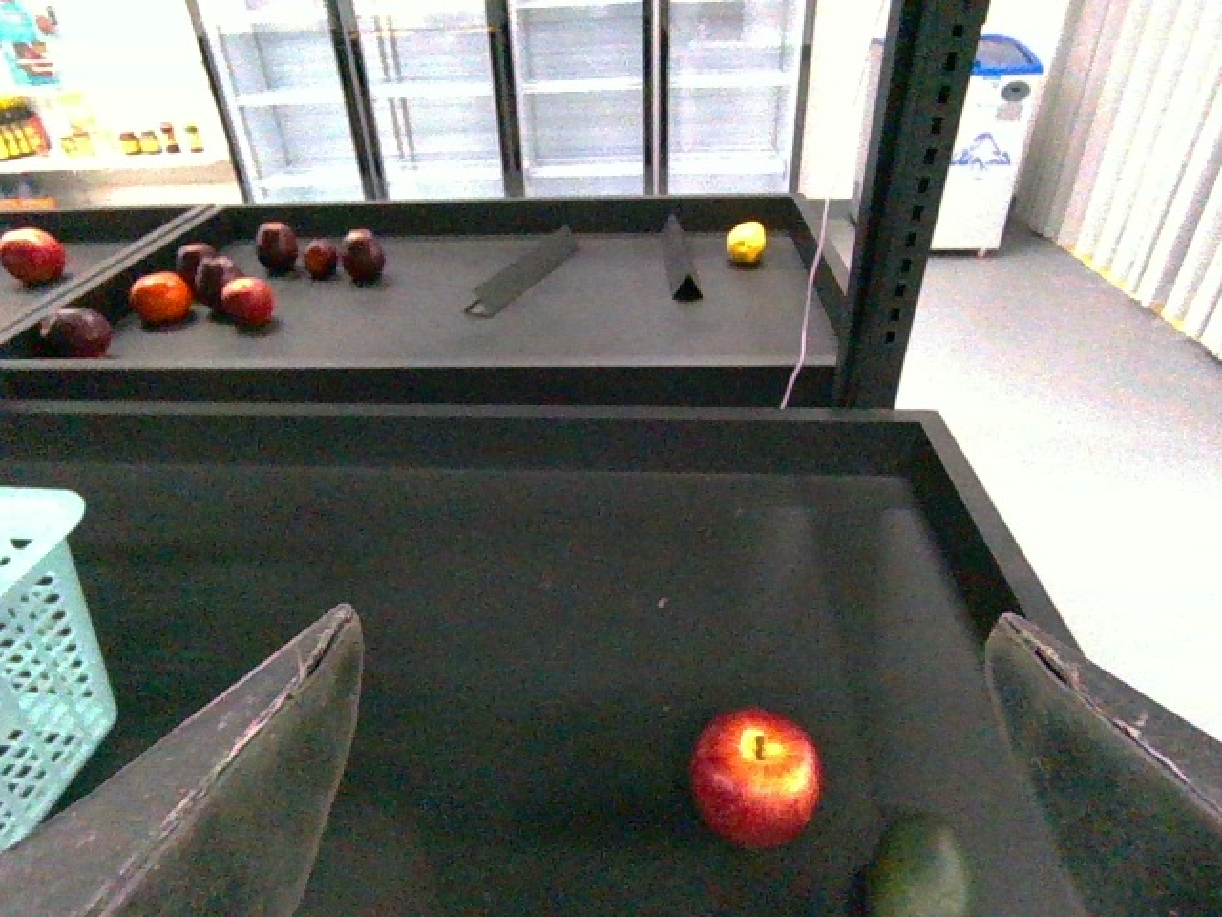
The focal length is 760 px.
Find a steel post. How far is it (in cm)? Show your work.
Pixel: (917, 191)
Endpoints: (871, 193), (938, 208)
Size in the image = √((938 - 871)² + (208 - 193)²) = 69 px
Actual size ≈ 6.2 cm
Depth = focal length × actual size / size in the image = 760 × 6.2 / 69 = 68.3 cm
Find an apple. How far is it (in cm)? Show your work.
Pixel: (758, 776)
Endpoints: (695, 745), (814, 811)
Size in the image = √((814 - 695)² + (811 - 745)²) = 136 px
Actual size ≈ 8.1 cm
Depth = focal length × actual size / size in the image = 760 × 8.1 / 136 = 45.3 cm
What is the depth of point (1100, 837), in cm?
8.0
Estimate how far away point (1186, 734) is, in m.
0.07
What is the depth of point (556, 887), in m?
0.47
